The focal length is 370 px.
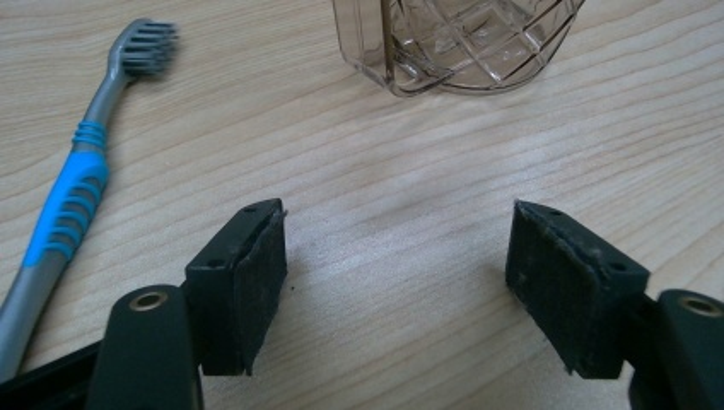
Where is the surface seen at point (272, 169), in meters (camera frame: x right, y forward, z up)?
(-0.030, 0.124, 0.012)

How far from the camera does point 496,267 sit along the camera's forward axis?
0.108 meters

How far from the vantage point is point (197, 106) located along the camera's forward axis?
13.7 cm

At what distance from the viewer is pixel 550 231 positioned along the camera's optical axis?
76 millimetres

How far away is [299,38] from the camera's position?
15.7cm

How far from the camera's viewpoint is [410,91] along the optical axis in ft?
0.445

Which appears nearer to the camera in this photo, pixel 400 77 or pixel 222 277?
pixel 222 277

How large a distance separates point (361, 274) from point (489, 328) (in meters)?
0.038

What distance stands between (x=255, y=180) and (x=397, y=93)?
0.187ft

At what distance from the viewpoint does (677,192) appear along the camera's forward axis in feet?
0.397

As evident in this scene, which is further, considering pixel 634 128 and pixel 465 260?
pixel 634 128

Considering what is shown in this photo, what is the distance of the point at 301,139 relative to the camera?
0.427 ft

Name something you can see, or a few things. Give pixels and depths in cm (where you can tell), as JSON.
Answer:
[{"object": "glass mug", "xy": [456, 41]}, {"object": "toothbrush", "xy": [74, 181], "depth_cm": 10.6}]

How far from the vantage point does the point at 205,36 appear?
0.516 feet

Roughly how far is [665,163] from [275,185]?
0.133 metres

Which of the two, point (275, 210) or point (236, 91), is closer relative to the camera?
point (275, 210)

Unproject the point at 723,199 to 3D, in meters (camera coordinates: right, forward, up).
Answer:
(0.117, 0.120, 0.002)

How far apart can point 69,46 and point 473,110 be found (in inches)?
6.60
